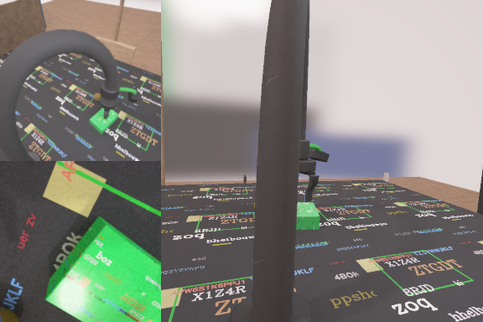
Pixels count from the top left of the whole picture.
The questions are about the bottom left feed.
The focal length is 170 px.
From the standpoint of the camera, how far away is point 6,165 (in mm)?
124

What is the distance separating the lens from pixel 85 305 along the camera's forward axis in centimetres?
13.0

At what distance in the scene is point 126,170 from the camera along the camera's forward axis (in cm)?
13.0

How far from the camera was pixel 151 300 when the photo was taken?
0.427 feet

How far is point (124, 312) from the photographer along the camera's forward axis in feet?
0.44

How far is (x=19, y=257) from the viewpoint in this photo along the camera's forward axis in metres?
0.15

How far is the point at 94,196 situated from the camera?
13.4 centimetres

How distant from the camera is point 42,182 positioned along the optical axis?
129mm

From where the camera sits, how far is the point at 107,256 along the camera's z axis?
117 millimetres

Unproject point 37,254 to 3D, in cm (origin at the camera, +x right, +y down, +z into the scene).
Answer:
(-3.7, 1.1, 14.8)
